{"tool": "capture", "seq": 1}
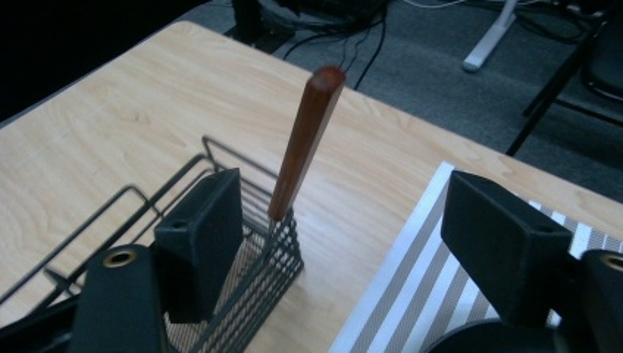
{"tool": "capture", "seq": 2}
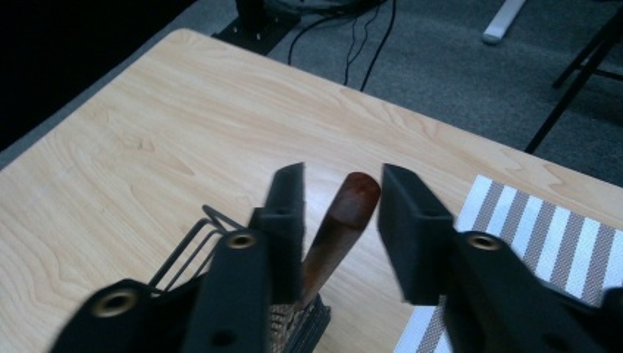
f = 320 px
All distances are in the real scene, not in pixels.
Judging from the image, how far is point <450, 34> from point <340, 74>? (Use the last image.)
496 millimeters.
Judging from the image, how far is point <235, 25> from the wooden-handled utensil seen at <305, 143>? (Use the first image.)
1527 millimeters.
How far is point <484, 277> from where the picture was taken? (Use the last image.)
59 millimeters.
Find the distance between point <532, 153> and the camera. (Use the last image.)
901 millimeters.
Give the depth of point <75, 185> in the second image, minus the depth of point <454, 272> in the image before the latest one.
85 millimeters.
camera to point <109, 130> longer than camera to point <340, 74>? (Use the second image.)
No.
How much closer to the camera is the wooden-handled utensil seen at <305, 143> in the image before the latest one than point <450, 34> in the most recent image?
1184 millimeters.
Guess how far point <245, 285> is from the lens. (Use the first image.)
163 millimeters.
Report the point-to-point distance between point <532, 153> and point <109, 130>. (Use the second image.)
1020 millimeters.
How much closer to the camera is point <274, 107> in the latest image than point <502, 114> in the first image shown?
813 millimeters.
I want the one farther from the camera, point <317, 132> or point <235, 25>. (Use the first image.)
Point <235, 25>.
